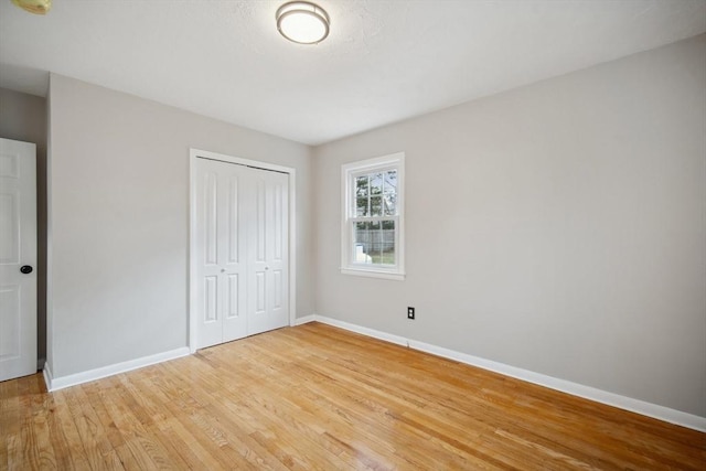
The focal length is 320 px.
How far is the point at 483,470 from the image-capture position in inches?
67.7

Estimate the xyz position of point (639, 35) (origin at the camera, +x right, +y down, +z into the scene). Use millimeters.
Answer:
(1875, -1308, 2119)

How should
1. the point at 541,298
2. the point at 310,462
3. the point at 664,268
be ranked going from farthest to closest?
the point at 541,298
the point at 664,268
the point at 310,462

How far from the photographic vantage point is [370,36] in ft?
6.98

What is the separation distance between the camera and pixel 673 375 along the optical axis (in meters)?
2.18

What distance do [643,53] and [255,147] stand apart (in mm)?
3702

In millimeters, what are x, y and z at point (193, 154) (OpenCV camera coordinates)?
(-1690, -854, 3432)

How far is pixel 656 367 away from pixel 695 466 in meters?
0.63

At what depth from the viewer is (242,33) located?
2100 millimetres

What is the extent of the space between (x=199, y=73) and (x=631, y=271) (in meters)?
3.62

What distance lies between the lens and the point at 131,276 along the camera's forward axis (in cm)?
301

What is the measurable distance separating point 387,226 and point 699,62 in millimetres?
2793

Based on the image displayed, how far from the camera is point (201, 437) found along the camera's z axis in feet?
6.57

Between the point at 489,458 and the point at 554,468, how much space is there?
326 millimetres

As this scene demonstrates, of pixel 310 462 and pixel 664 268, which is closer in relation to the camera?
pixel 310 462

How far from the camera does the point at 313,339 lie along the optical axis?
3.89 m

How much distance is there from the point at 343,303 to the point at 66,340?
2800 millimetres

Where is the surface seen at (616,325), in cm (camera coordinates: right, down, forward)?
(195, 67, 239)

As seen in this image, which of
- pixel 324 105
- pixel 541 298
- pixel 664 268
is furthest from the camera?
pixel 324 105

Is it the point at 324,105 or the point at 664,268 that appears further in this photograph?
the point at 324,105

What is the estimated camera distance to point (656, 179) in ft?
7.35

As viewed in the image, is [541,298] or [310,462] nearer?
[310,462]

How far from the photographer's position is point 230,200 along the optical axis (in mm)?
3756
